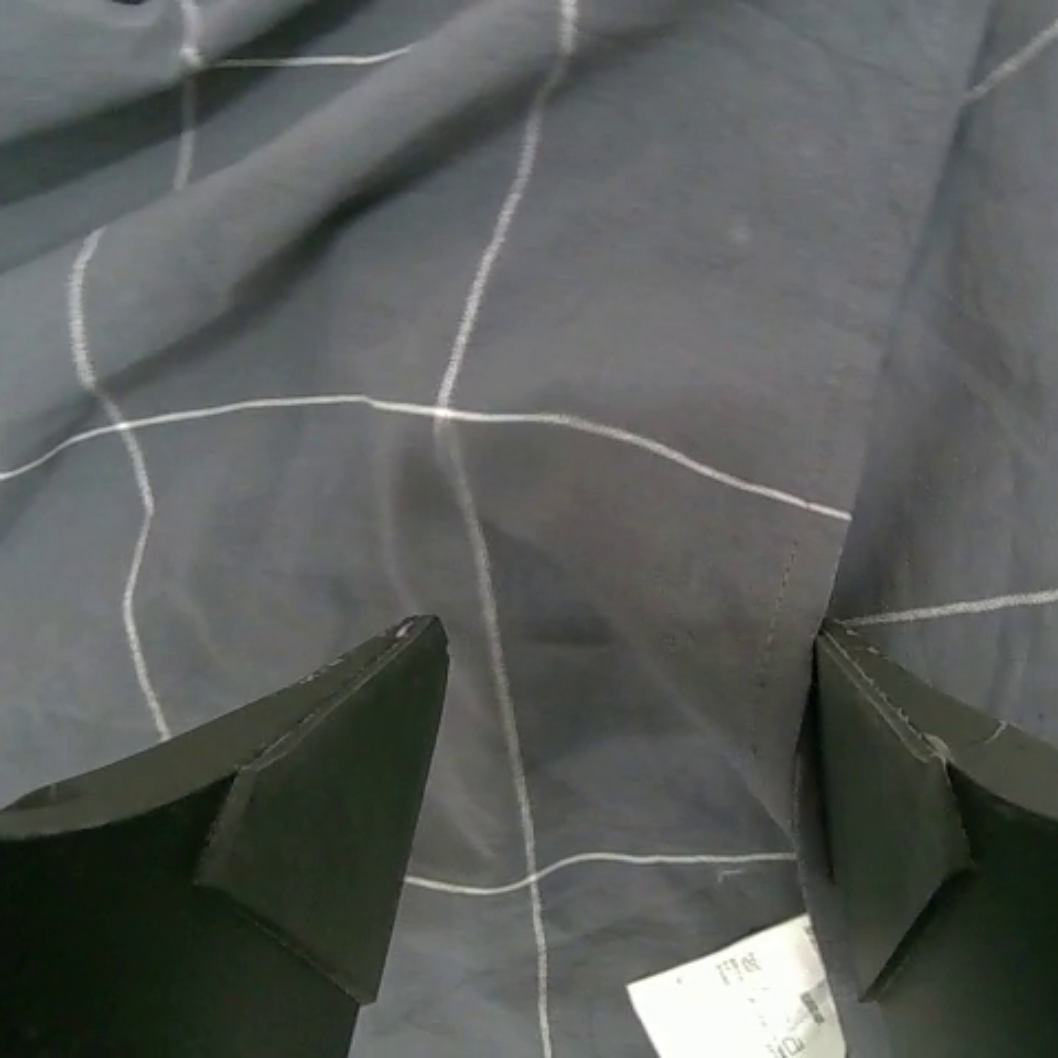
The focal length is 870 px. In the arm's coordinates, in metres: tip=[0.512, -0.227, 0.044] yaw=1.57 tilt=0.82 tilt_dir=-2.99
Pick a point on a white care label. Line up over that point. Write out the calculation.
White care label: at (752, 1001)
Spot straight below the gripper: (622, 626)
Gap right in the image ≈ 0.023 m
Gap up in the image ≈ -0.081 m
Image right, in the arm's axes = (cos(yaw), sin(yaw)) = (cos(1.57), sin(1.57)) = (0.001, 1.000)
Image up, in the arm's axes = (-sin(yaw), cos(yaw)) = (-1.000, 0.001)
Move = gap right · image right + gap up · image up = 0.023 · (0.001, 1.000) + (-0.081) · (-1.000, 0.001) = (0.081, 0.023) m
Target = tip + move = (0.512, -0.227) + (0.081, 0.023) = (0.593, -0.204) m
Distance to move = √(0.081² + 0.023²) = 0.084 m
Lined up to begin with (within 0.02 m)? 0.084 ≥ 0.02, so no
